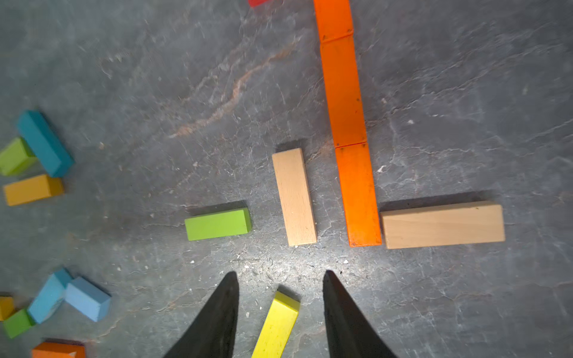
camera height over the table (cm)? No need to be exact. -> 21 centimeters
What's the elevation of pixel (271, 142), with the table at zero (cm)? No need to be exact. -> 0 centimeters
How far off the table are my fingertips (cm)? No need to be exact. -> 13 centimeters
